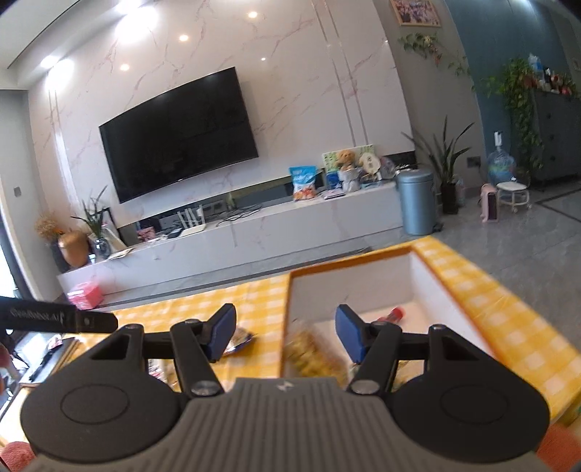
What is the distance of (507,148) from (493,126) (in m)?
0.255

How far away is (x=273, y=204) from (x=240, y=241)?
388 millimetres

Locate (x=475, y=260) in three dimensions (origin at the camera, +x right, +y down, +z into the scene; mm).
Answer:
(973, 80, 1146)

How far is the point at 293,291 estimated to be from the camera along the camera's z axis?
0.445 meters

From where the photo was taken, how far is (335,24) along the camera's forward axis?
1.503 meters

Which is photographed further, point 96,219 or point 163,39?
point 96,219

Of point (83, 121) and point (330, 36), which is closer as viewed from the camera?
point (330, 36)

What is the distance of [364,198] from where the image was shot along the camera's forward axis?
1721 millimetres

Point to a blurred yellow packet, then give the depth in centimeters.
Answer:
(312,358), 27.8 centimeters

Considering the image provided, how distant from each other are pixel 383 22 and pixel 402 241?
5.683 ft

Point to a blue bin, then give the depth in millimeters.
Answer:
(416, 203), 1534 millimeters

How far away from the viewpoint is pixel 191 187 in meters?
1.950

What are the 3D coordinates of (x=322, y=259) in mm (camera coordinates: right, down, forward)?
(225, 89, 1662)

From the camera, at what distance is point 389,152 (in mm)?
1858

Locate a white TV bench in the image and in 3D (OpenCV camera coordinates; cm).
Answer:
(254, 232), at (-20.3, -8.1, 180.6)

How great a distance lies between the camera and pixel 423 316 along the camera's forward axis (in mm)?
401

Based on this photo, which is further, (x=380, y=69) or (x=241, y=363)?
(x=380, y=69)

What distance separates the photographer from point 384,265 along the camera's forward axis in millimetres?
430

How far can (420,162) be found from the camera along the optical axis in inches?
73.50

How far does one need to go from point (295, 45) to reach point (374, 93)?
67.6 cm
